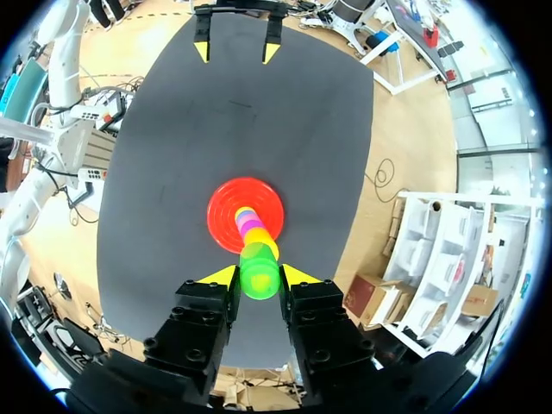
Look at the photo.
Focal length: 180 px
camera range gap the surface at <187, 134> over the surface at <201, 288> (centimetres): 28.6
the surface at <340, 128> z distance from camera (centimetres): 43.7
more distant of the surface at <363, 323> / the surface at <219, 246>: surface at <363, 323>
